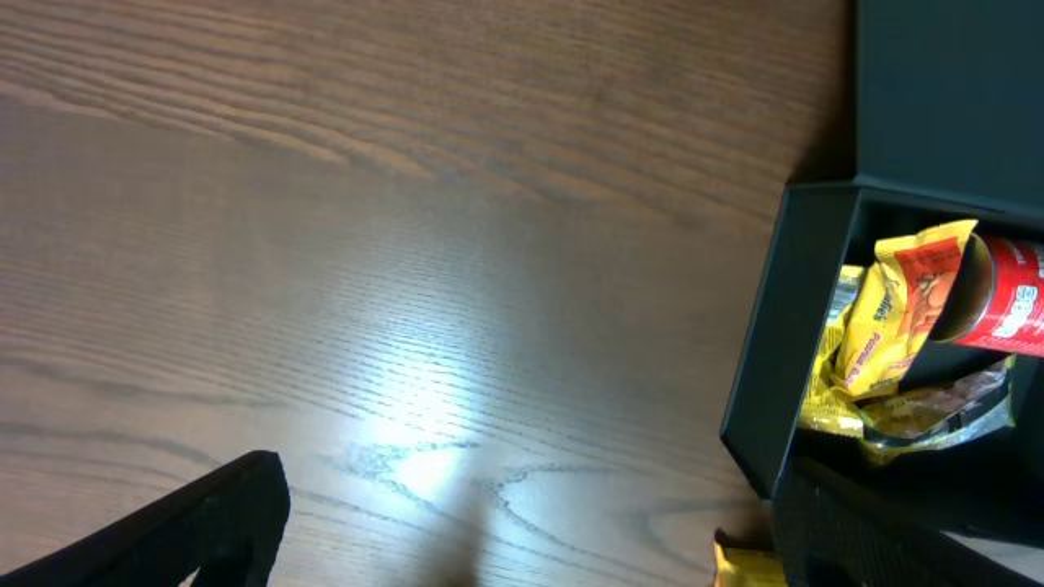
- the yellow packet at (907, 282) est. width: 4.4cm
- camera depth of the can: 28.4cm
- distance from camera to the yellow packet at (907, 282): 29.4cm
